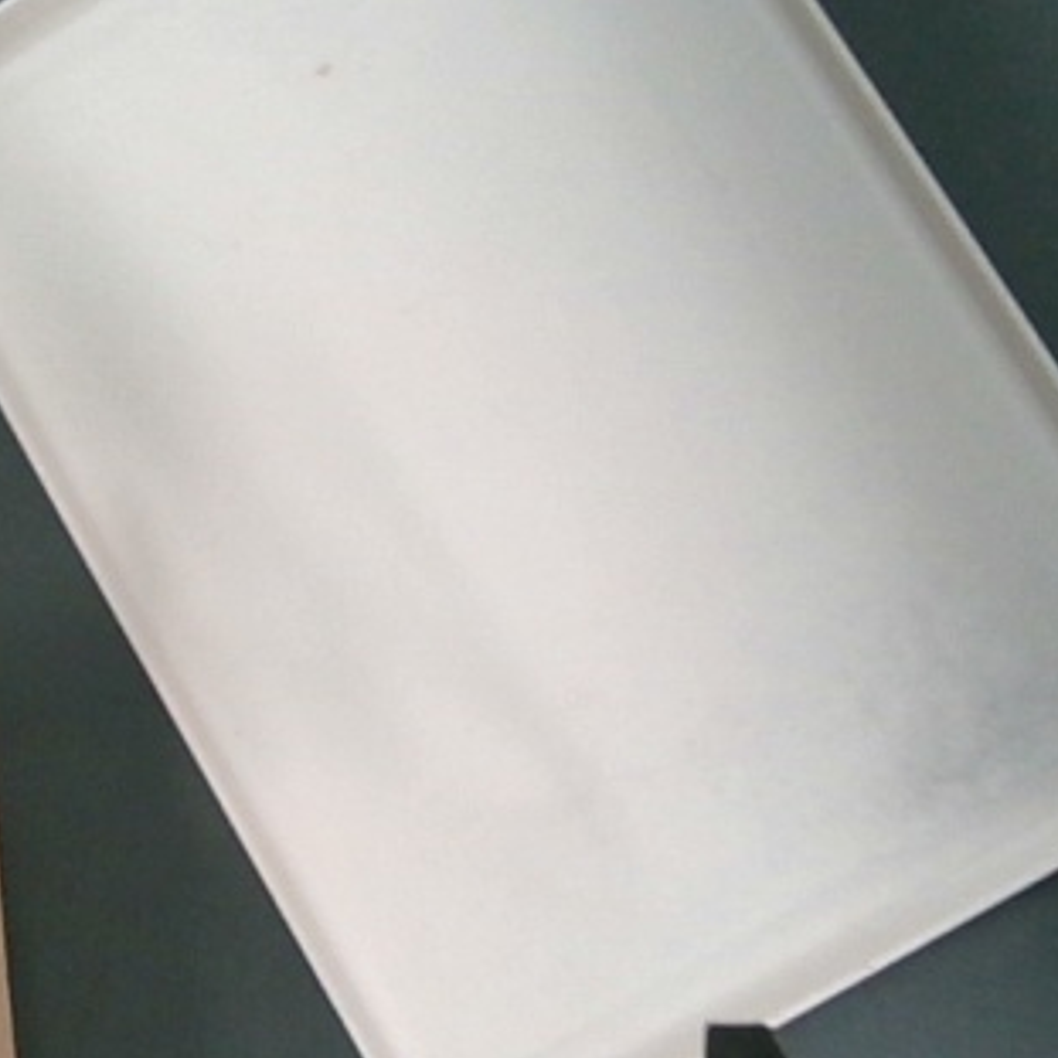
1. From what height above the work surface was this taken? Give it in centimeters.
39.6 cm.
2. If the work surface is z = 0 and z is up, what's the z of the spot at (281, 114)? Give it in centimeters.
0.0 cm.
